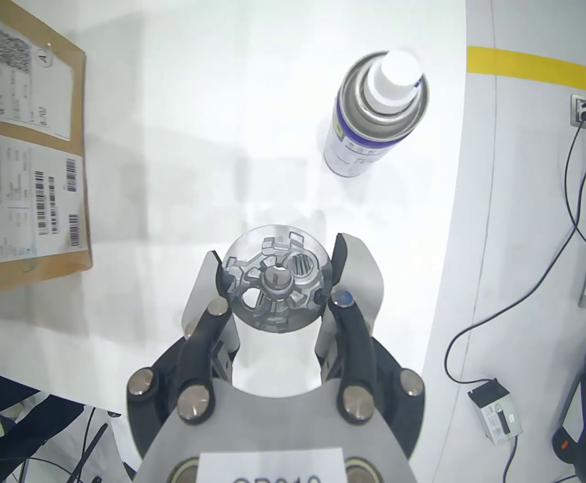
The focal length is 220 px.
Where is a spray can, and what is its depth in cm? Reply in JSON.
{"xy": [376, 119], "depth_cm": 10.2}
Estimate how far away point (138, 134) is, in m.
0.218
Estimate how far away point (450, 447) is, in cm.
82.3
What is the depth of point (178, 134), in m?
0.214
